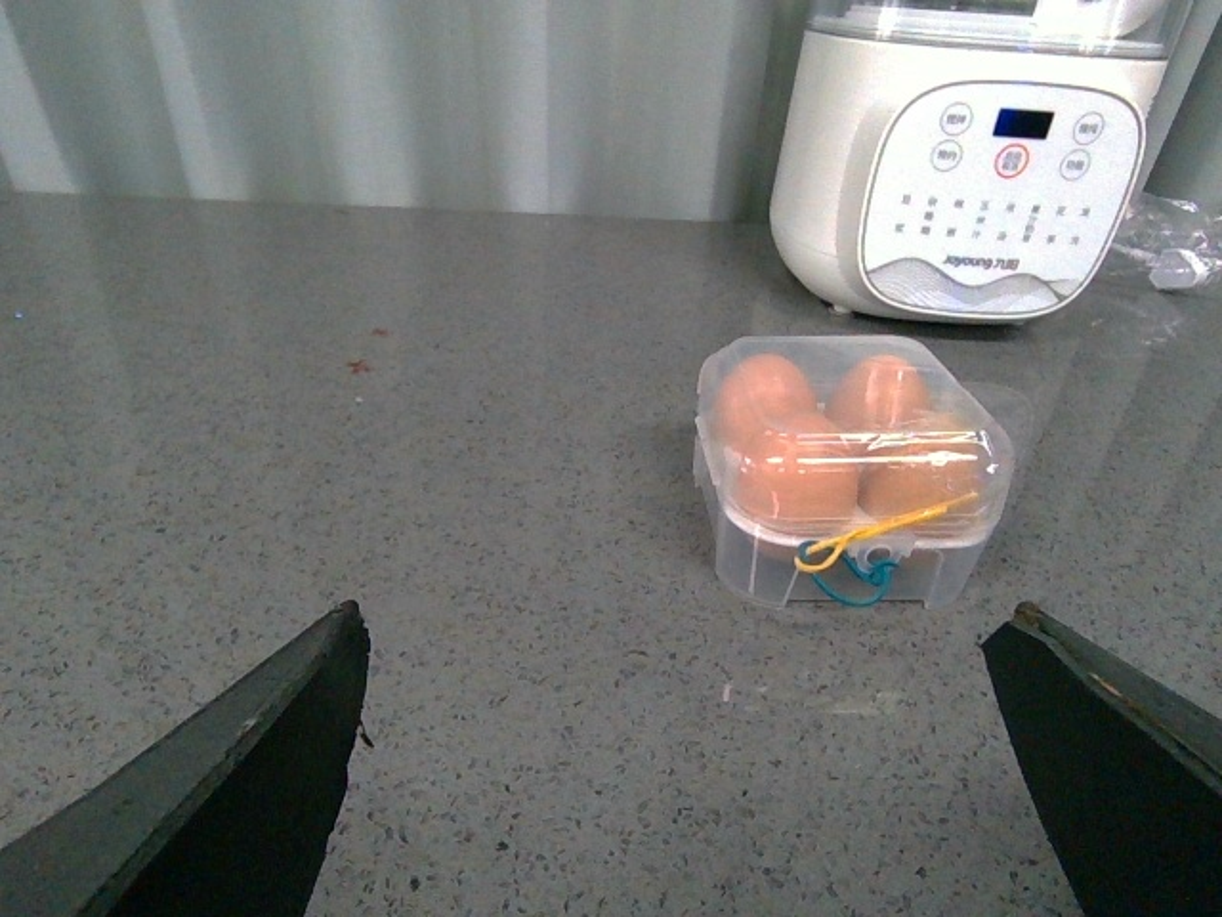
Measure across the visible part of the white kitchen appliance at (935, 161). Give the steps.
Physical span ≈ 21.1 cm
Edges: (779, 161), (1140, 161)
Span in pixels = 1140 - 779 = 361 px
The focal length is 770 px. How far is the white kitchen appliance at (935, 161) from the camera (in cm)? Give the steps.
Distance from the camera = focal length × physical span / span in pixels = 770 × 21.1 / 361 = 45.0 cm
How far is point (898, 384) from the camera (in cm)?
28.8
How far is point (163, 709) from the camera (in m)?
0.218
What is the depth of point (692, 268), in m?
0.595
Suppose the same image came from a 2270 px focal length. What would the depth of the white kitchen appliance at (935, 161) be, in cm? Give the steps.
Distance from the camera = focal length × physical span / span in pixels = 2270 × 21.1 / 361 = 132.7 cm
